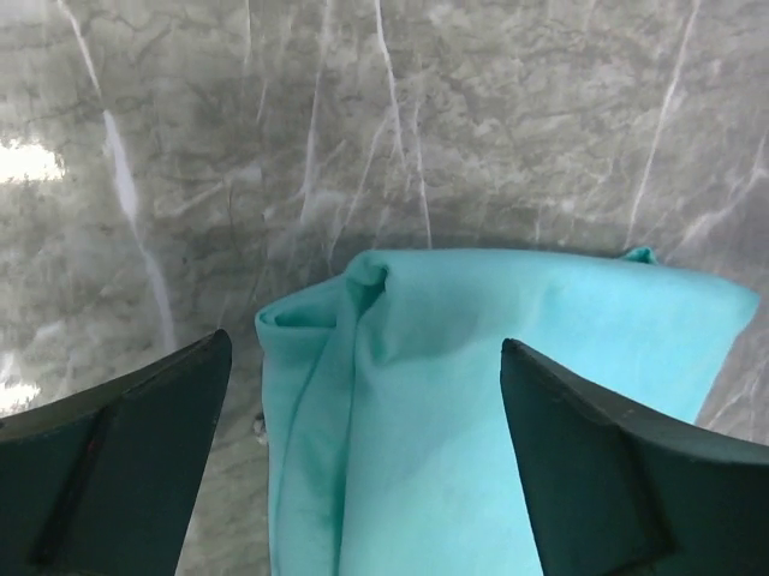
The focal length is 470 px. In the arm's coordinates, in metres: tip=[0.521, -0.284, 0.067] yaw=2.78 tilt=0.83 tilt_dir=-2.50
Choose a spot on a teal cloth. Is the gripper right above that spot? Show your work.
Teal cloth: pixel (393, 473)
Where the gripper would land: (354, 341)
Offset right in the image: about 0.016 m
Offset up in the image: about -0.053 m
Image right, in the arm's axes = (cos(yaw), sin(yaw)) = (cos(2.78), sin(2.78)) = (-0.935, 0.354)
Image up, in the arm's axes = (-sin(yaw), cos(yaw)) = (-0.354, -0.935)
Move = offset right * image right + offset up * image up = 0.016 * (-0.935, 0.354) + (-0.053) * (-0.354, -0.935) = (0.004, 0.055) m
New position = tip + move = (0.521, -0.284) + (0.004, 0.055) = (0.525, -0.229) m
Distance to move = sqrt(0.004^2 + 0.055^2) = 0.055 m
Lined up (within 0.02 m)? 0.055 >= 0.02, so no
